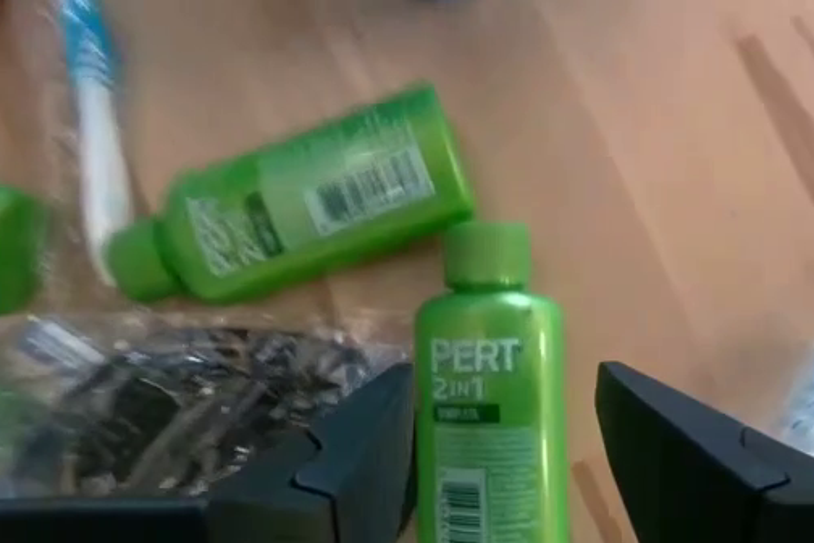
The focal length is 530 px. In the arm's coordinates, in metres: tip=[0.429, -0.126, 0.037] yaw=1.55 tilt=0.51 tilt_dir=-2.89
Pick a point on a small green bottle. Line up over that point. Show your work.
Small green bottle: at (486, 437)
Where the gripper would land: (513, 380)
Gap right in the picture ≈ -0.006 m
Gap up in the picture ≈ -0.011 m
Picture right, in the arm's axes = (cos(yaw), sin(yaw)) = (cos(1.55), sin(1.55)) = (0.021, 1.000)
Picture up, in the arm's axes = (-sin(yaw), cos(yaw)) = (-1.000, 0.021)
Move = gap right × picture right + gap up × picture up = -0.006 × (0.021, 1.000) + (-0.011) × (-1.000, 0.021) = (0.011, -0.006) m
Target = tip + move = (0.429, -0.126) + (0.011, -0.006) = (0.440, -0.132) m
Distance to move = √(0.011² + (-0.006)²) = 0.013 m
Lined up already (within 0.02 m)? 0.013 < 0.02, so yes
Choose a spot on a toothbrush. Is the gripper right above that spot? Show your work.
Toothbrush: at (91, 97)
Where the gripper would land: (513, 380)
Gap right in the picture ≈ -0.129 m
Gap up in the picture ≈ 0.083 m
Picture right, in the arm's axes = (cos(yaw), sin(yaw)) = (cos(1.55), sin(1.55)) = (0.021, 1.000)
Picture up, in the arm's axes = (-sin(yaw), cos(yaw)) = (-1.000, 0.021)
Move = gap right × picture right + gap up × picture up = -0.129 × (0.021, 1.000) + 0.083 × (-1.000, 0.021) = (-0.086, -0.127) m
Target = tip + move = (0.429, -0.126) + (-0.086, -0.127) = (0.343, -0.253) m
Distance to move = √((-0.086)² + (-0.127)²) = 0.153 m
Lined up (within 0.02 m)? 0.153 ≥ 0.02, so no
